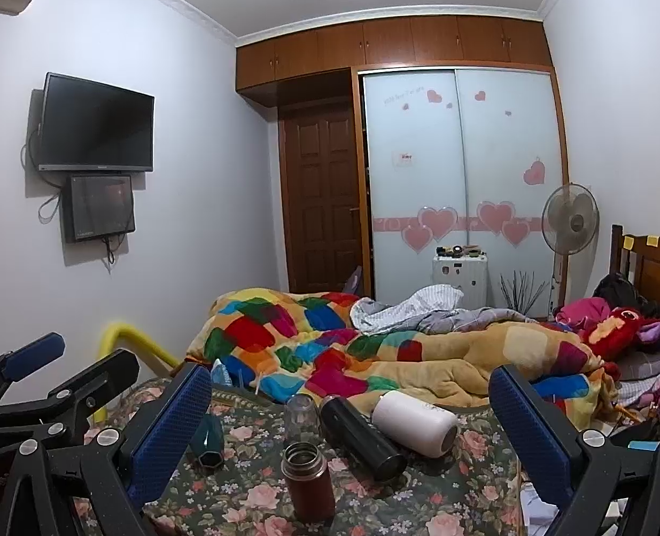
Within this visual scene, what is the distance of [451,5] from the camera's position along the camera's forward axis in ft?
5.898

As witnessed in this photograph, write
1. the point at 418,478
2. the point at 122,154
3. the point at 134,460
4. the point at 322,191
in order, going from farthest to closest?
the point at 322,191 → the point at 122,154 → the point at 418,478 → the point at 134,460

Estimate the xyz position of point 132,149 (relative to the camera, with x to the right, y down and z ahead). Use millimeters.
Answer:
(-1010, -605, 1386)

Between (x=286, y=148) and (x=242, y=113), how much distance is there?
617 mm

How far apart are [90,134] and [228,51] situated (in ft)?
5.498

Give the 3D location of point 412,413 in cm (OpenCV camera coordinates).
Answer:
(13.0, 23.1, 47.7)

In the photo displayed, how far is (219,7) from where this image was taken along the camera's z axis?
172.9cm

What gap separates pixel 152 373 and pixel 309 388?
125.0 centimetres

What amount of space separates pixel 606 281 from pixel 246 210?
2602 mm

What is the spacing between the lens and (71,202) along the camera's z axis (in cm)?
106.6

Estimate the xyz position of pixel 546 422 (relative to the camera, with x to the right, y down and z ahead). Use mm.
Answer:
(68, 49, 80)

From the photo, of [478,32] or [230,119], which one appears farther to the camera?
[230,119]

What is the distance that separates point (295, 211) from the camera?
317.0 cm

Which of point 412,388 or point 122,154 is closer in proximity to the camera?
point 412,388

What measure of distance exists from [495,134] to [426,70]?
2.281 ft

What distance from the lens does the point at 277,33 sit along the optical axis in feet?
7.292

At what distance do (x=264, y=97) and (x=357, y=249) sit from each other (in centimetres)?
167.0

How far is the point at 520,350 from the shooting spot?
737mm

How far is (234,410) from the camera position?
65.3cm

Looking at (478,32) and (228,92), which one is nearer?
(478,32)

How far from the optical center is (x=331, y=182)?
118.82 inches

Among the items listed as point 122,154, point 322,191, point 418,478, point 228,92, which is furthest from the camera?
point 322,191

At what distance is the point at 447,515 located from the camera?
0.339 m
